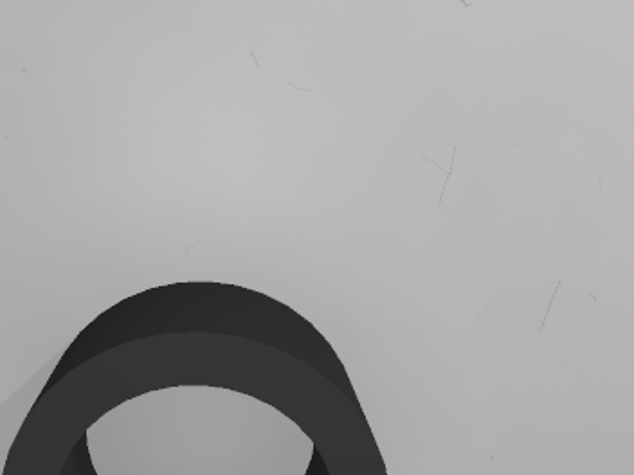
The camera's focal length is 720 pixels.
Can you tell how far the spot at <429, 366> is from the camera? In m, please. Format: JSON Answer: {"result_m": 0.242}
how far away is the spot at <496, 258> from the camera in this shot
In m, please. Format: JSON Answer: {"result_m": 0.237}
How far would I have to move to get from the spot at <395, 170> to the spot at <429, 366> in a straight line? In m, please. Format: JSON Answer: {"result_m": 0.066}
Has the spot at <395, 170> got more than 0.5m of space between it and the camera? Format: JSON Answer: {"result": false}
